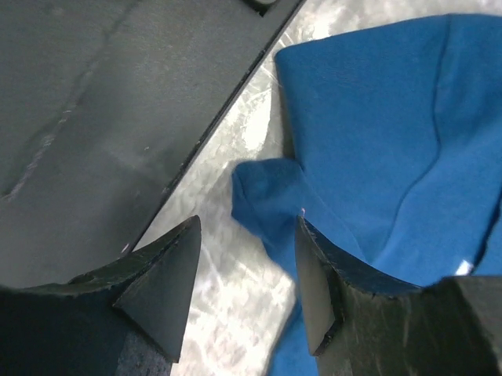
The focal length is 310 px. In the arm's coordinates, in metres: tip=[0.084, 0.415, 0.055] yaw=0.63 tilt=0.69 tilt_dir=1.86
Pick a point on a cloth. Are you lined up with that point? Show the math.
Cloth: pixel (394, 105)
Going straight down, the gripper lands at: (233, 204)
Offset right in the image ≈ 0.104 m
Offset up in the image ≈ 0.058 m
Image right, in the arm's axes = (cos(yaw), sin(yaw)) = (cos(0.63), sin(0.63)) = (0.808, 0.589)
Image up, in the arm's axes = (-sin(yaw), cos(yaw)) = (-0.589, 0.808)
Move = offset right × image right + offset up × image up = 0.104 × (0.808, 0.589) + 0.058 × (-0.589, 0.808) = (0.050, 0.108) m
Goal = tip + move = (0.084, 0.415) + (0.050, 0.108) = (0.134, 0.523) m
Length of the move = √(0.050² + 0.108²) = 0.119 m
Lined up (within 0.02 m)? 0.119 ≥ 0.02, so no
